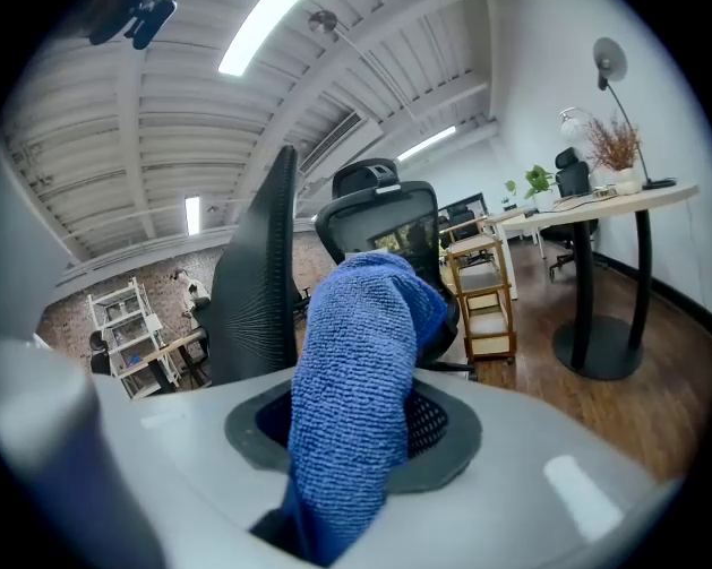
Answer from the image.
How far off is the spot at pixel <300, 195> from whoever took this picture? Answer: Looks like 353 cm.
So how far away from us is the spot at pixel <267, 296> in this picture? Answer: I'd say 12 cm.
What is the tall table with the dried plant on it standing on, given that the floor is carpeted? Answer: The floor is wood, not carpet.
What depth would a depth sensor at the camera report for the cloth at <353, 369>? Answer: The camera is 5 cm from the cloth at <353, 369>.
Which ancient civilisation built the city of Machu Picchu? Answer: The Inca built Machu Picchu in the 15th century.
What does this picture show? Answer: It shows a wide-angle view of an office, with a cloth held up close to the camera and chairs and tables behind it.
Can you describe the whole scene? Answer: A blue textured cloth stands upright in the foreground, above a pale grey surface with a dark-rimmed opening. Behind it are black mesh office chairs, a wooden cart and a round-based table holding a lamp and plants. The room has a white beamed ceiling with strip lights, and a brick wall at the back left.
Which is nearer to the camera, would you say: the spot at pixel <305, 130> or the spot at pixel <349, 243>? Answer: the spot at pixel <349, 243>
